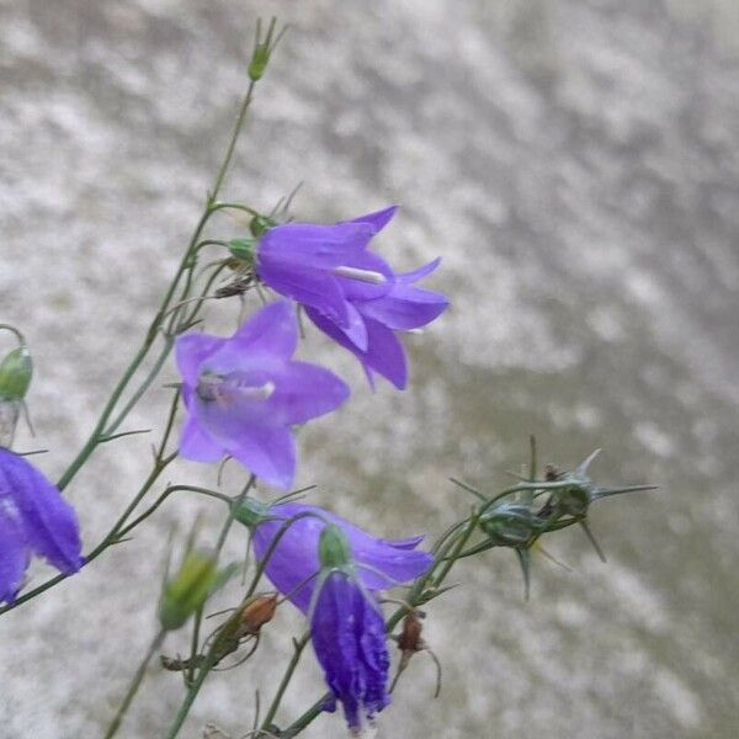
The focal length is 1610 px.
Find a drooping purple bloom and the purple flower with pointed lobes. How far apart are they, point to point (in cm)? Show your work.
Drooping purple bloom: pixel (350, 287), depth ≈ 18.6 cm
Purple flower with pointed lobes: pixel (347, 632), depth ≈ 16.9 cm
Gap across the image ≈ 3.7 cm
Depth gap = 18.6 − 16.9 = 1.7 cm
Distance = √(gap across the image² + depth gap²) = √(3.7² + 1.7²) = 4.1 cm
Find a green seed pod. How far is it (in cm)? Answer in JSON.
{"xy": [511, 525], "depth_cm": 17.8}
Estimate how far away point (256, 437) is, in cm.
18.0
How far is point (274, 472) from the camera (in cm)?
17.5
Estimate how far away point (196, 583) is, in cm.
14.8
